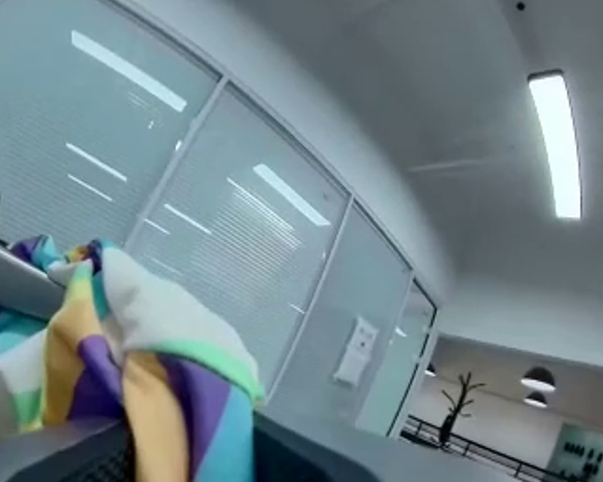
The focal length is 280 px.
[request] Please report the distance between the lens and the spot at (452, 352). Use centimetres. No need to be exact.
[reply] 380 centimetres
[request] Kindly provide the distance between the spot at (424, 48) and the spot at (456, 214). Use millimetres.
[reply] 1885 millimetres
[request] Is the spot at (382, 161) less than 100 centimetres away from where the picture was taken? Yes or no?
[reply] No
